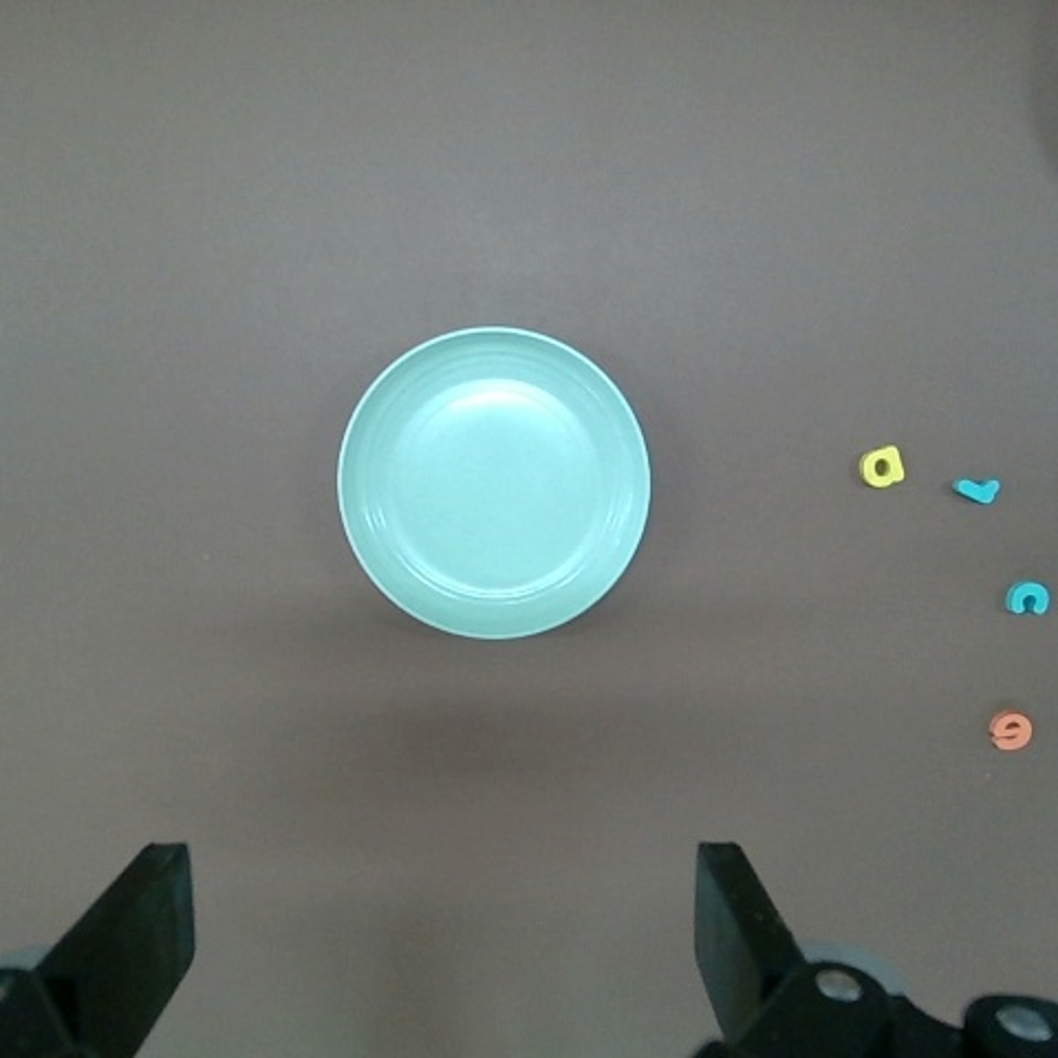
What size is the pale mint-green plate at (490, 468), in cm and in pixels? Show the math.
True size ≈ 19.6 cm
Edge pixels: (338, 483), (649, 483)
Size in pixels = 649 - 338 = 311 px
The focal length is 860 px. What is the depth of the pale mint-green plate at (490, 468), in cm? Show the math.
Distance from the camera = focal length × true size / size in pixels = 860 × 19.6 / 311 = 54.2 cm
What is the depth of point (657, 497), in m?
0.564
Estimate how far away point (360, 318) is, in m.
0.549
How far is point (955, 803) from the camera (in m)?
0.594
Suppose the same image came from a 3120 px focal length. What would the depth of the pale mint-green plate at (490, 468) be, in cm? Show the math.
Distance from the camera = focal length × true size / size in pixels = 3120 × 19.6 / 311 = 196.6 cm
